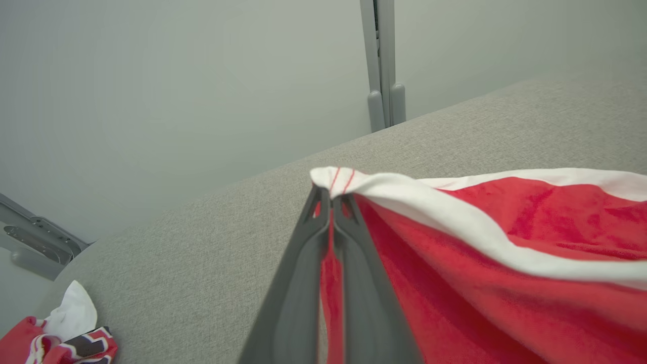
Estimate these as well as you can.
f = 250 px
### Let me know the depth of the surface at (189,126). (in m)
The depth is 0.599 m.

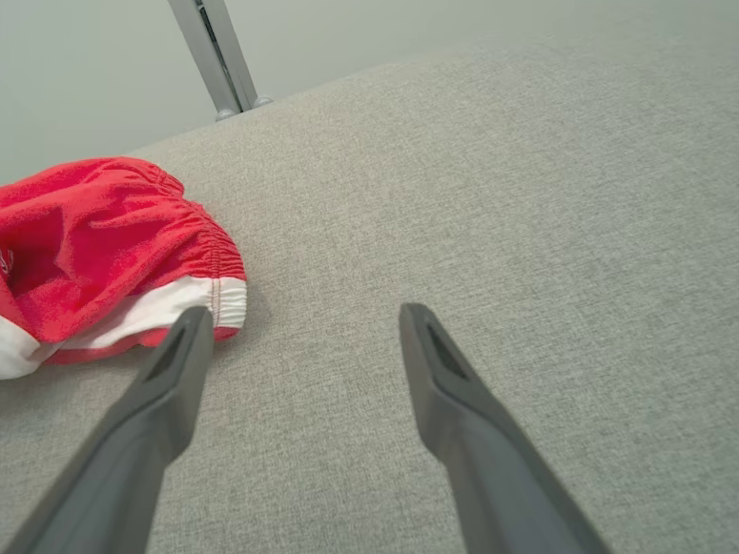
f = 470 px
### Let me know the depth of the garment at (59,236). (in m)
The depth is 0.204 m.

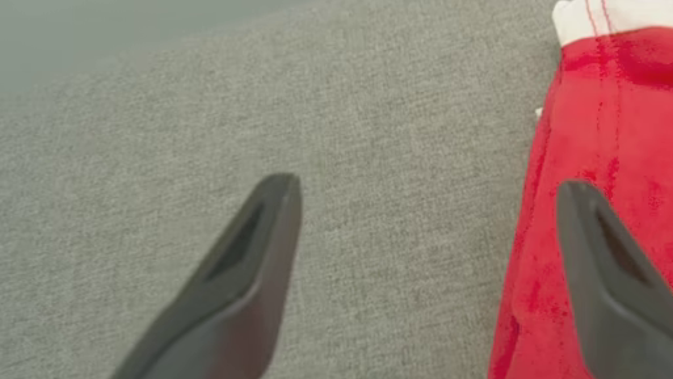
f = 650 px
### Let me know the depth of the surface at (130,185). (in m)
The depth is 0.238 m.

